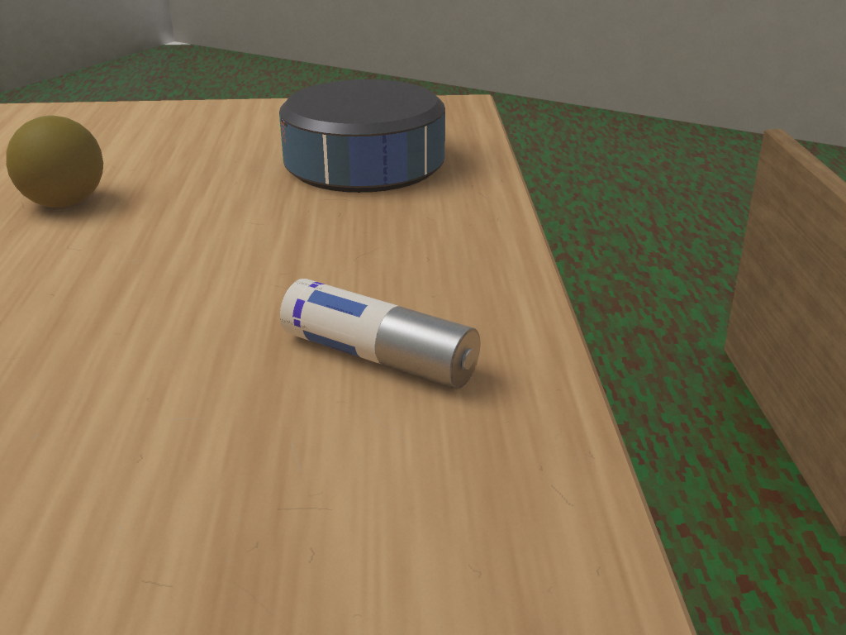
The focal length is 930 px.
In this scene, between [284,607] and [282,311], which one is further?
[282,311]

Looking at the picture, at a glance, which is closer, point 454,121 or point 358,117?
point 358,117

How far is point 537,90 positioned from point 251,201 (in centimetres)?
349.7

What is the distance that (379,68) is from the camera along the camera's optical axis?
162.78 inches

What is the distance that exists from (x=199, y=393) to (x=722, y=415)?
5.689 feet

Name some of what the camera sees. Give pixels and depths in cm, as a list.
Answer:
- ball (54, 161): 41.8 cm

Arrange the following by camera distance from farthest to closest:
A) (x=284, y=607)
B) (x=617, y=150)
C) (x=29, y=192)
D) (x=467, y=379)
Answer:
(x=617, y=150), (x=29, y=192), (x=467, y=379), (x=284, y=607)

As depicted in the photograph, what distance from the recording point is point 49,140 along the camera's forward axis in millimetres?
417

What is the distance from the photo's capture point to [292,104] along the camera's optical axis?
18.45 inches

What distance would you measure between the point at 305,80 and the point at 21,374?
390.5cm

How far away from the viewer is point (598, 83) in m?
3.65

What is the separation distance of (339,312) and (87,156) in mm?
182

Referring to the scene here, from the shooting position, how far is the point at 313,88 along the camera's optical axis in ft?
1.62

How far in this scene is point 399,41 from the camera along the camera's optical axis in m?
4.02

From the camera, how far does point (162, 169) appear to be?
488 millimetres

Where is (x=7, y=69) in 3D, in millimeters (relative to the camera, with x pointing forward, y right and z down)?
(3921, -1756, -1047)

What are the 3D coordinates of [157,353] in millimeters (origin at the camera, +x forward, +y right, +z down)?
(330, -94, 13)

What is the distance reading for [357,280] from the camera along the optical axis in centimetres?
37.7
